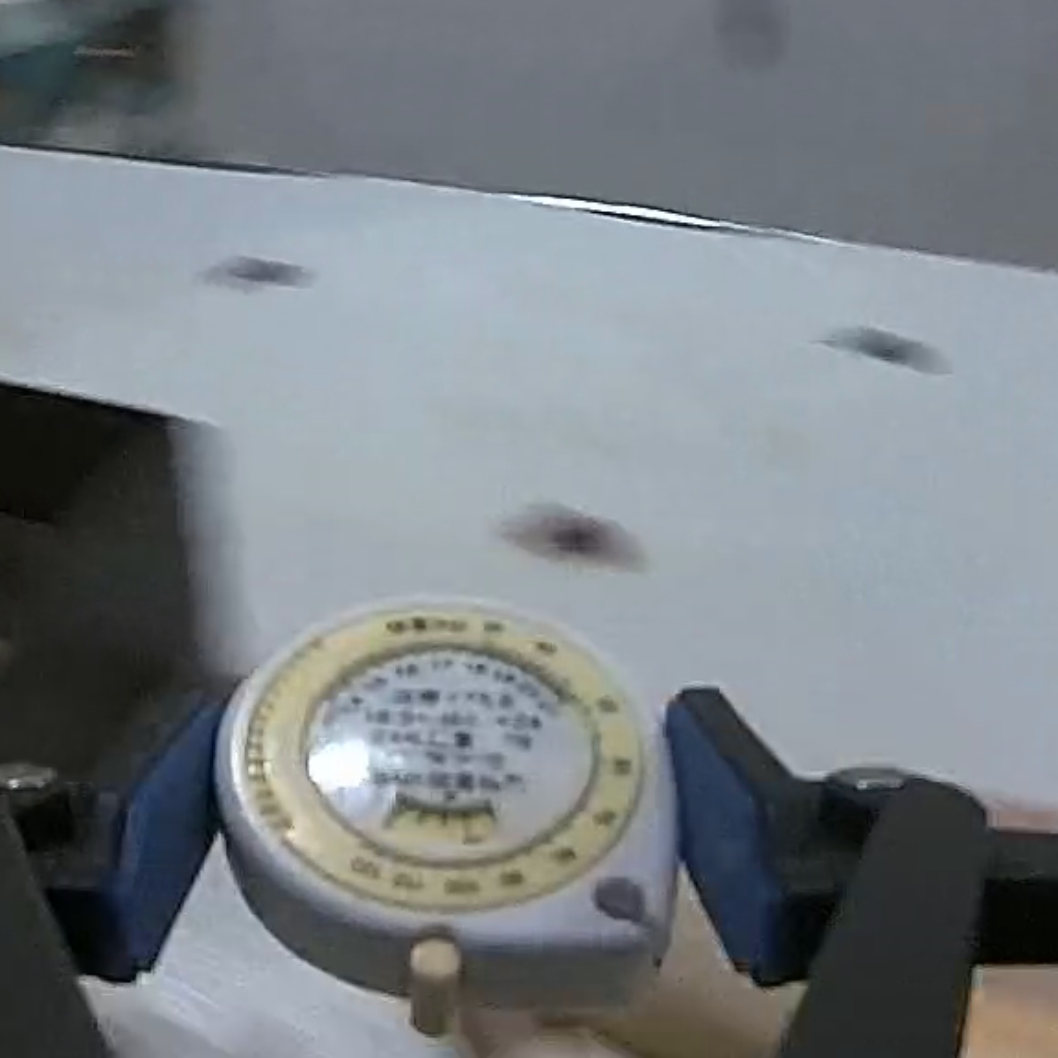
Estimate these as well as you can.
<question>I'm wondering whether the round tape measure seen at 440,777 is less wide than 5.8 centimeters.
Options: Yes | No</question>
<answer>Yes</answer>
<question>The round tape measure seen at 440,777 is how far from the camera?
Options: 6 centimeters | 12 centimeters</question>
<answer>12 centimeters</answer>
